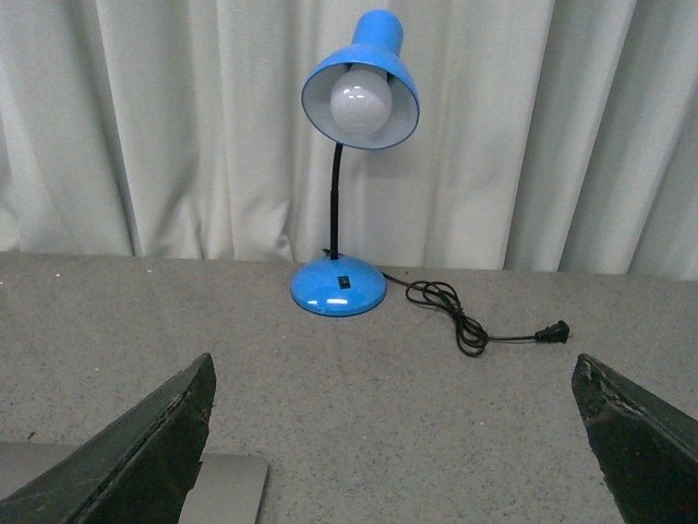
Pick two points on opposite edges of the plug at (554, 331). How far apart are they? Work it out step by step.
Real size ≈ 3.4 cm
Edges: (540, 330), (568, 332)
Size in pixels = √((568 - 540)² + (332 - 330)²) = 28 px
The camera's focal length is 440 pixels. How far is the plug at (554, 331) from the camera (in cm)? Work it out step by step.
Distance = focal length × real size / size in pixels = 440 × 3.4 / 28 = 53.4 cm
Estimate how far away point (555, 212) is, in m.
0.65
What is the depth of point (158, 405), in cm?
7.9
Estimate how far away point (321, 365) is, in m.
0.51
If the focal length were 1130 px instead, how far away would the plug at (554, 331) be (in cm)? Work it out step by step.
Distance = focal length × real size / size in pixels = 1130 × 3.4 / 28 = 137.2 cm
